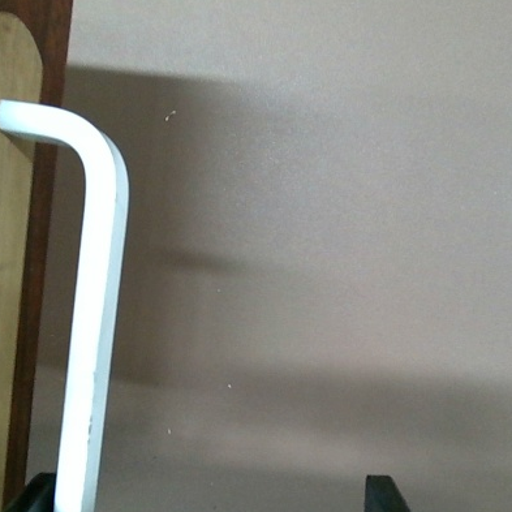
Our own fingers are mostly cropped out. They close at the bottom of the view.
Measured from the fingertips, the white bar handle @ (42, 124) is 12.0 centimetres away.
